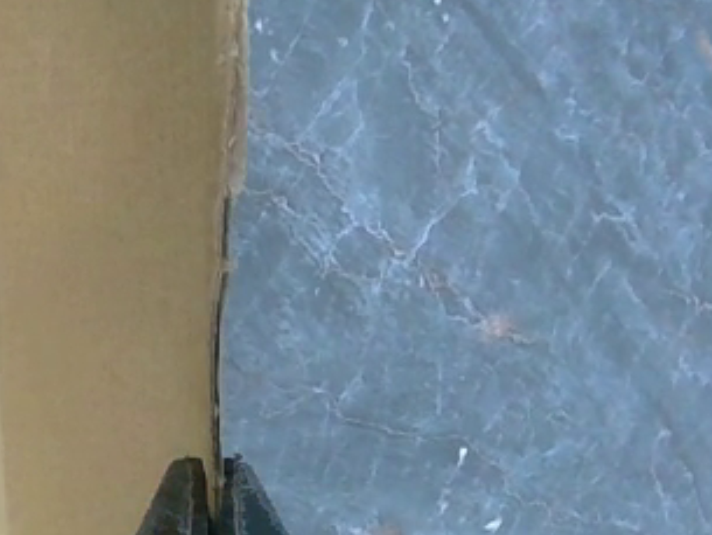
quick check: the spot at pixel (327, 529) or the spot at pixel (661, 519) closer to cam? Of the spot at pixel (327, 529) and the spot at pixel (661, 519), nearest the camera position is the spot at pixel (327, 529).
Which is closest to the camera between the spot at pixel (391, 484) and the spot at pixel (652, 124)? In this photo, of the spot at pixel (391, 484) and the spot at pixel (652, 124), the one closer to the camera is the spot at pixel (391, 484).
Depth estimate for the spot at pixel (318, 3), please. The spot at pixel (318, 3) has a depth from the camera of 312 mm.
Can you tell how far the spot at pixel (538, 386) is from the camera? The estimated depth of the spot at pixel (538, 386) from the camera is 424 mm.
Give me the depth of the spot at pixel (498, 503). The distance between the lens and the spot at pixel (498, 503) is 424 mm.
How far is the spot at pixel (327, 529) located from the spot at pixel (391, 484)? From the spot at pixel (327, 529) to the spot at pixel (391, 484) it is 34 mm.
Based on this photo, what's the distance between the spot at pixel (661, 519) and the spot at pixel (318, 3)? The straight-line distance between the spot at pixel (661, 519) and the spot at pixel (318, 3) is 355 mm.
